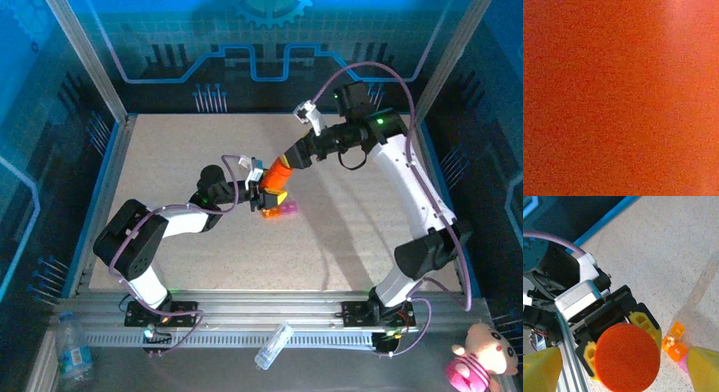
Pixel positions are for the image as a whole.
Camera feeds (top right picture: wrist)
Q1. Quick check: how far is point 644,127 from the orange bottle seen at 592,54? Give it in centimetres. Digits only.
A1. 1.2

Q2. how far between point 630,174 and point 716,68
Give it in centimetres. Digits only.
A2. 1.8

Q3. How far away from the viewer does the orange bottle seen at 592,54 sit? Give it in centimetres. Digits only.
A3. 4.8

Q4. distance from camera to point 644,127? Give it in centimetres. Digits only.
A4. 4.9

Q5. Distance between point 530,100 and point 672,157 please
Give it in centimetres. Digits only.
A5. 2.0

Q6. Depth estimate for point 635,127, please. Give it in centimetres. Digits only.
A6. 4.9

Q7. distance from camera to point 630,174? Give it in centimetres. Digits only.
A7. 4.9

